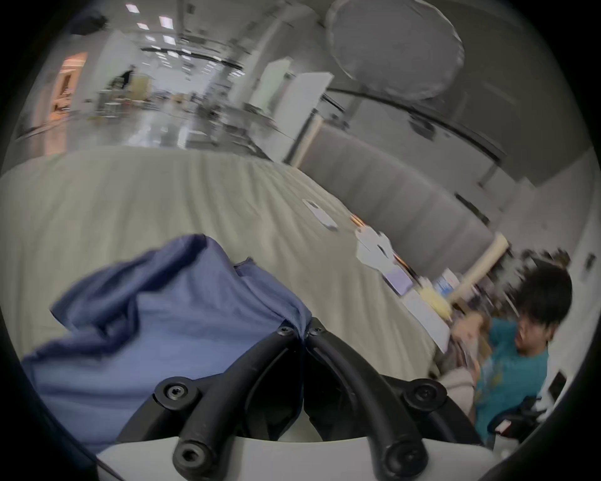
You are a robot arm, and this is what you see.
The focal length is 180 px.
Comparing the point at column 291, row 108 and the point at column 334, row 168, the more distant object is the point at column 291, row 108.
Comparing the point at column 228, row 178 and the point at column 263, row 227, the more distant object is the point at column 228, row 178.
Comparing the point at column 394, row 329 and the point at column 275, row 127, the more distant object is the point at column 275, row 127.
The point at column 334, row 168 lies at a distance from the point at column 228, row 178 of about 54.5 cm.
